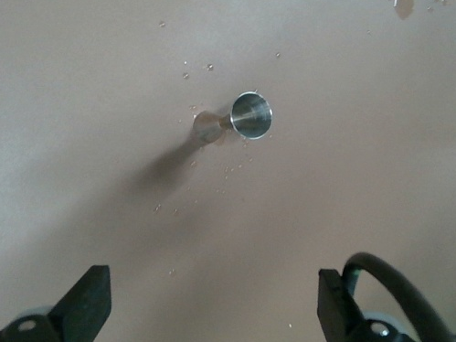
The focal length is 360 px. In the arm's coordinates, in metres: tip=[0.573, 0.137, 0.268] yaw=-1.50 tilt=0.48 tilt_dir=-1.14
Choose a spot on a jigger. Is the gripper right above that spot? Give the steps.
Jigger: pixel (249, 116)
Going straight down, the gripper lands at: (124, 223)
Offset right in the image: about 0.115 m
Offset up in the image: about 0.116 m
Image right, in the arm's axes = (cos(yaw), sin(yaw)) = (cos(-1.50), sin(-1.50)) = (0.071, -0.997)
Image up, in the arm's axes = (-sin(yaw), cos(yaw)) = (0.997, 0.071)
Move = offset right * image right + offset up * image up = 0.115 * (0.071, -0.997) + 0.116 * (0.997, 0.071) = (0.124, -0.106) m
New position = tip + move = (0.573, 0.137) + (0.124, -0.106) = (0.697, 0.031) m
Length of the move = sqrt(0.124^2 + (-0.106)^2) = 0.163 m
Lined up (within 0.02 m)? 0.163 >= 0.02, so no
